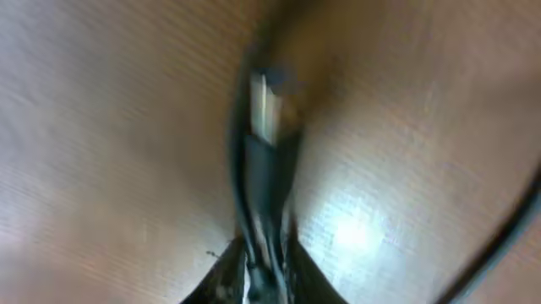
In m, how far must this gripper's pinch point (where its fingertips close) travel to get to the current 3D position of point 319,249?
0.018

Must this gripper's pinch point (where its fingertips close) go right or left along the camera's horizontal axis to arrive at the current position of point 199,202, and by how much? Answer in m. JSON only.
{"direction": "left", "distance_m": 0.022}

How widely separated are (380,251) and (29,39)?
0.123 m

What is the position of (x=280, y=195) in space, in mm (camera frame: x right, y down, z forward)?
(4, 14, 87)

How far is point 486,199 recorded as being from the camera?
0.087 metres

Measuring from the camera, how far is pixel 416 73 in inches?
2.86

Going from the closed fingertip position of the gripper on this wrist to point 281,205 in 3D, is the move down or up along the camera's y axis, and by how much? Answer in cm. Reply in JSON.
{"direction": "up", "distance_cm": 1.7}

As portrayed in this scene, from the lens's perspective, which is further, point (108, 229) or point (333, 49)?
point (108, 229)

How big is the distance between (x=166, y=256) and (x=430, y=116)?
0.097m

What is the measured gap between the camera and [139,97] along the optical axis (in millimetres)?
76

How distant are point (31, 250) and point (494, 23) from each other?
0.525 ft

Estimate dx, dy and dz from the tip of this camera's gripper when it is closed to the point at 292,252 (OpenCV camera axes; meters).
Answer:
(0.007, -0.005, -0.014)

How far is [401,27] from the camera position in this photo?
2.69 inches

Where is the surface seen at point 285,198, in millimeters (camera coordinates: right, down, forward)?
(5, 15, 87)

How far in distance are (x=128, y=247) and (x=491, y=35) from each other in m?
0.127

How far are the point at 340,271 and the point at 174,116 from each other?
78 millimetres

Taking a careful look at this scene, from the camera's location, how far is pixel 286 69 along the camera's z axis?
73 mm

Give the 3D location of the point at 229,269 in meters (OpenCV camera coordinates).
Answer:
(-0.010, 0.030, 0.069)

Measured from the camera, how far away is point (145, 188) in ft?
0.287

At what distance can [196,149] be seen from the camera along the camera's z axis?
0.269ft

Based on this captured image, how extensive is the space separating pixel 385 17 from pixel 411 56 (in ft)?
0.041

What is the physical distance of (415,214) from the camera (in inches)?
3.54

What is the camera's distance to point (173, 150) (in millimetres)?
82

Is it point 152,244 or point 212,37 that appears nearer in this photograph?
point 212,37

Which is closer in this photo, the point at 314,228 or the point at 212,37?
the point at 212,37
